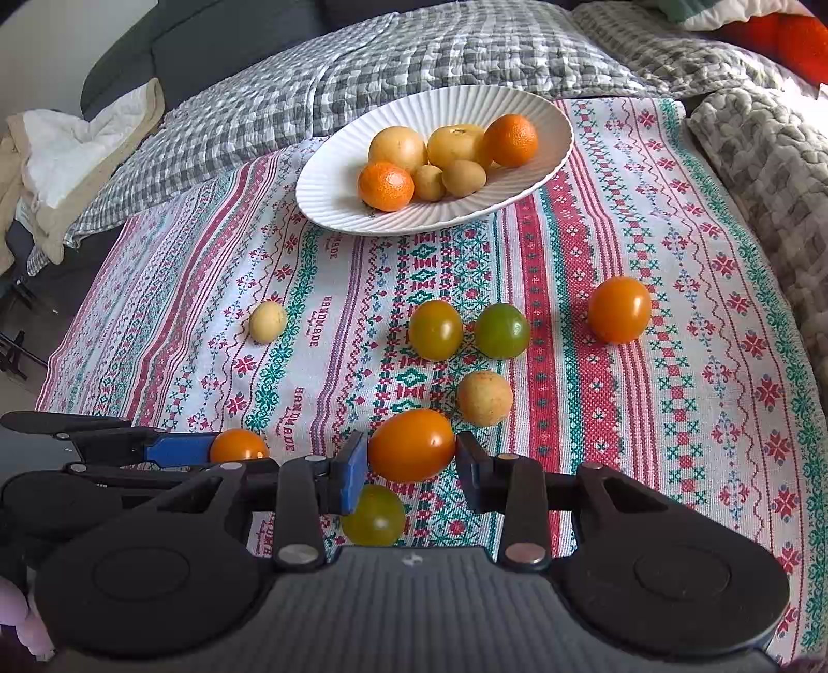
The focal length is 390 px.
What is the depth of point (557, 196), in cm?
24.0
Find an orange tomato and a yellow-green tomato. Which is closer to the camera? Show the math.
Orange tomato: at (412, 444), depth ≈ 13.5 cm
Yellow-green tomato: at (435, 325), depth ≈ 19.2 cm
Compare the depths: 13.5 < 19.2
Answer: orange tomato
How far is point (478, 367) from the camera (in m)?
0.193
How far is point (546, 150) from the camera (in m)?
0.225
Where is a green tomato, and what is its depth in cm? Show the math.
Location: (501, 330)
Edge pixels: (502, 303), (502, 359)
Apparent size = 359 − 303 = 56 px
Actual size ≈ 2.7 cm
Depth = focal length × actual size / apparent size = 390 × 2.7 / 56 = 18.8 cm
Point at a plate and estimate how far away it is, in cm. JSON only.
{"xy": [326, 188], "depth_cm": 27.7}
